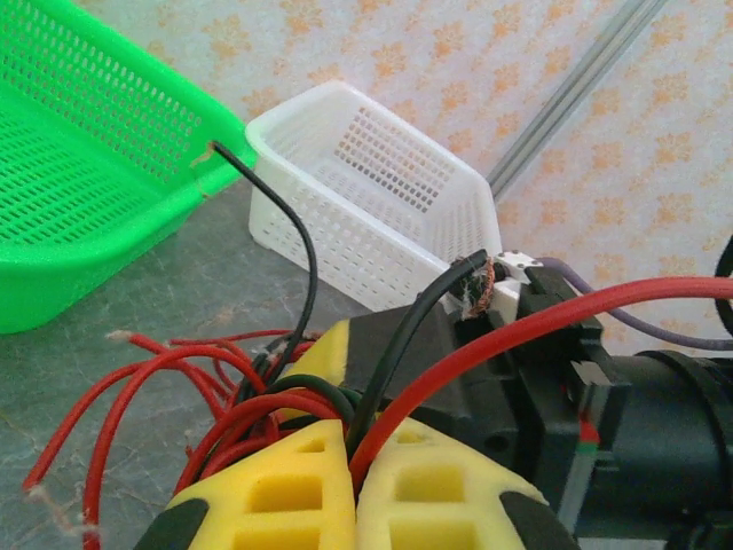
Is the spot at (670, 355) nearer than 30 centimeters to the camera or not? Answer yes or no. yes
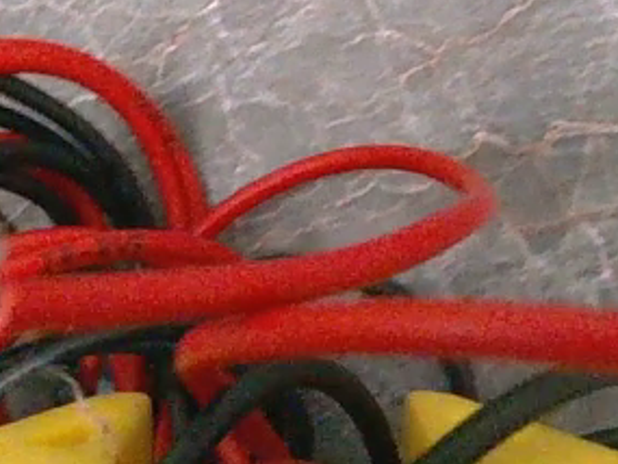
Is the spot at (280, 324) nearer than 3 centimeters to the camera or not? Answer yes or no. no
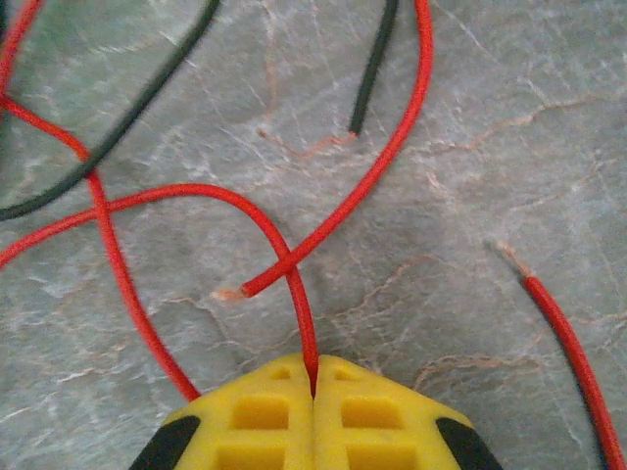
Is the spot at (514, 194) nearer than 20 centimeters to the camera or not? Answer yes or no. yes
